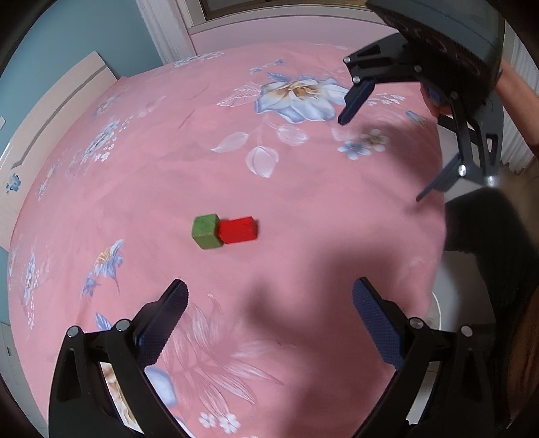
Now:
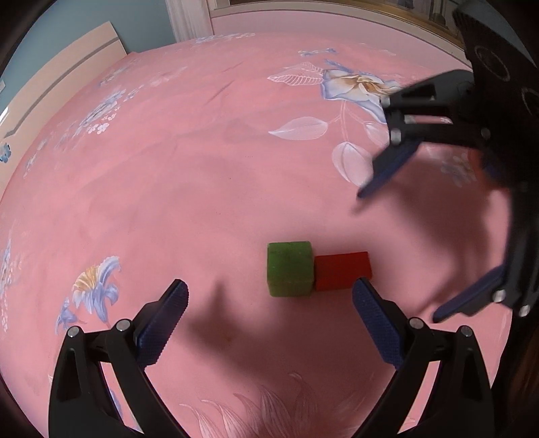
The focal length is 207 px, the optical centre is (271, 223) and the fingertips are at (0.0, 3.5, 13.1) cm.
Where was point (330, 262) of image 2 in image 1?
[229, 225]
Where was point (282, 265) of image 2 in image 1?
[199, 228]
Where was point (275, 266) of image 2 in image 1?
[196, 229]
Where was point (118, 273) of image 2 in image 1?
[123, 248]
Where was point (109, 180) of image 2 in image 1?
[114, 194]
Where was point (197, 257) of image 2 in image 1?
[166, 233]
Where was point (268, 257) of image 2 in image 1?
[194, 224]
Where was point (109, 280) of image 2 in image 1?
[117, 253]
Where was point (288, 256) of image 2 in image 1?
[203, 223]
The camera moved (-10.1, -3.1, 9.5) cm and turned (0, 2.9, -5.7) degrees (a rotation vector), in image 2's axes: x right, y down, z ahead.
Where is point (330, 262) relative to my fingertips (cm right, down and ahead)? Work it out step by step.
In image 1: (229, 225)
Lens distortion: small
Without the rotation = (229, 225) rotated by (0, -2.9, 5.7) degrees = (218, 220)
Parallax in x = 218 - 330 = -112 px
Pixels from centre = 218 - 271 = -53 px
Depth = (focal length * move right - pixels from centre * move ahead) / parallax = (207 * (-10.1) - (-53) * 9.5) / (-112) = (-2090.7 - (-503.5)) / (-112) = -1587.2 / (-112) = 14.2 cm
Right of the camera: about 4.2 cm
Down from the camera: about 2.8 cm
From the fingertips = (right, down, depth) - fingertips = (4.2, 2.8, 14.2) - (0.0, 3.5, 13.1) = (4.2, -0.7, 1.1) cm
Between the fingers? maybe
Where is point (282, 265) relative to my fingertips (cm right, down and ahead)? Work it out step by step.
In image 1: (199, 228)
Lens distortion: small
Without the rotation = (199, 228) rotated by (0, -2.9, 5.7) degrees = (187, 220)
Parallax in x = 187 - 282 = -95 px
Pixels from centre = 187 - 271 = -84 px
Depth = (focal length * move right - pixels from centre * move ahead) / parallax = (207 * (-10.1) - (-84) * 9.5) / (-95) = (-2090.7 - (-798)) / (-95) = -1292.7 / (-95) = 13.6 cm
Right of the camera = (x - centre x) * depth / focal length = (282 - 271) * 13.6 / 207 = 0.7 cm
Down from the camera = (y - centre y) * depth / focal length = (265 - 223) * 13.6 / 207 = 2.8 cm
From the fingertips = (right, down, depth) - fingertips = (0.7, 2.8, 13.6) - (0.0, 3.5, 13.1) = (0.7, -0.7, 0.5) cm
Between the fingers? maybe
